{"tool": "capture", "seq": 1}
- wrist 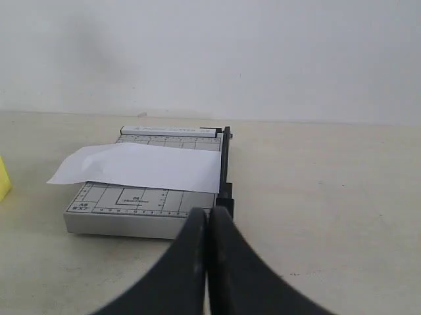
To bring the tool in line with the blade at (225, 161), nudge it right.
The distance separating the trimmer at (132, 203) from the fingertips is 11 inches.
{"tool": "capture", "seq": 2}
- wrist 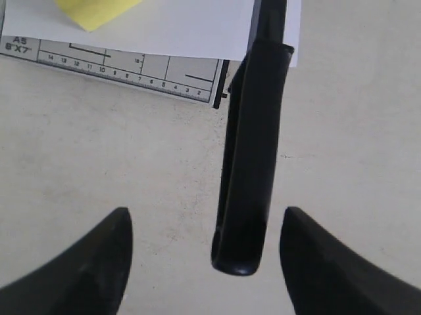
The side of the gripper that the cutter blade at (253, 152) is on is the right.
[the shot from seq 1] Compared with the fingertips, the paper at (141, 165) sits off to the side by 4 inches left.
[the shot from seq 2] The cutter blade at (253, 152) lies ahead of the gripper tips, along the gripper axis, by 1 inch.
